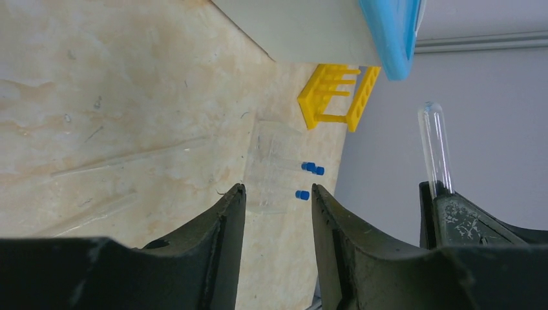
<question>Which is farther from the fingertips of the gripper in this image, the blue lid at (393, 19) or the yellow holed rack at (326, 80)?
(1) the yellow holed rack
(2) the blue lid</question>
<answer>1</answer>
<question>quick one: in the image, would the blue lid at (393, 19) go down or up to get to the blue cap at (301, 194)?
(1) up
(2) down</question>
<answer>2</answer>
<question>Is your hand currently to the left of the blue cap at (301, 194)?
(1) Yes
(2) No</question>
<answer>1</answer>
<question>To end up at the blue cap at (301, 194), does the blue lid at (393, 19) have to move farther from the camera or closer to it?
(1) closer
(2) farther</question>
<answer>2</answer>
